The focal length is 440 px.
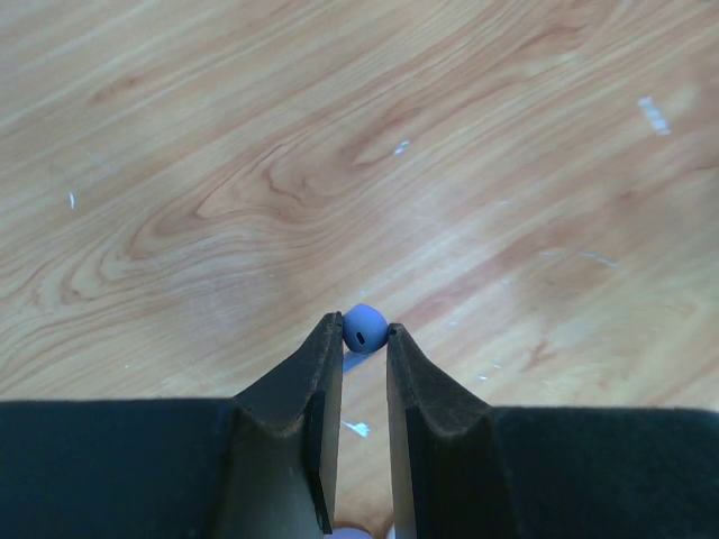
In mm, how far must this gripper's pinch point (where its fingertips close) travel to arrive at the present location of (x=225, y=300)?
109

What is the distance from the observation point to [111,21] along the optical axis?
0.20 m

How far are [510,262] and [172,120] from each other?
196mm

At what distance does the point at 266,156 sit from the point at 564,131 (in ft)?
0.55

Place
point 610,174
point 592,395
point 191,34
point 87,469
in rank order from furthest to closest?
1. point 592,395
2. point 610,174
3. point 191,34
4. point 87,469

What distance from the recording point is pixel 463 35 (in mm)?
231

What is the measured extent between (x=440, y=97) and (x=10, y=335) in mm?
250

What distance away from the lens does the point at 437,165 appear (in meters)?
0.24

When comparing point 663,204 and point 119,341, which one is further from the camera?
point 663,204

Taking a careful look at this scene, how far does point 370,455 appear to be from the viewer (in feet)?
0.85

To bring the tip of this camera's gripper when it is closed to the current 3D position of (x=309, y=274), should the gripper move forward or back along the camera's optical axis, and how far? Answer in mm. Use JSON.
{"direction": "forward", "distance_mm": 86}

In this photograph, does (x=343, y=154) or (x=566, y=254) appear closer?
(x=343, y=154)

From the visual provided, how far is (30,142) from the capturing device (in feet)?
0.67

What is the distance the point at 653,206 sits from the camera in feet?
0.88

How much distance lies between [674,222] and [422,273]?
16.6cm

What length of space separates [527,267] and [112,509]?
0.26m

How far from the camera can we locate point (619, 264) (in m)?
0.27

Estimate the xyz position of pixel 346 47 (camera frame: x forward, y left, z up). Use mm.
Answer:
(222, 10, 115)

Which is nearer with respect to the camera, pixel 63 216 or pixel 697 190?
pixel 63 216

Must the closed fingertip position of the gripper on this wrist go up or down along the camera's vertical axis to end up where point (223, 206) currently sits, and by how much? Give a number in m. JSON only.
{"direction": "up", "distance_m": 0.053}

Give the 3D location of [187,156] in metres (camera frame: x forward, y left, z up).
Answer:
(0.216, 0.089, 0.058)

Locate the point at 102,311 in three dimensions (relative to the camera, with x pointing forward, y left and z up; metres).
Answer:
(0.220, 0.133, -0.019)

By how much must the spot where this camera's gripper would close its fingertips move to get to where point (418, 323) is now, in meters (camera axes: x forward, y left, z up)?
(0.102, -0.030, -0.010)

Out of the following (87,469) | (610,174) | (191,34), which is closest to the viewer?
(87,469)

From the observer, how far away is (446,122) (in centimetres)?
23.7

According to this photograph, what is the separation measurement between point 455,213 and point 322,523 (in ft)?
0.63

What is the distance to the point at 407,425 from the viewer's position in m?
0.06
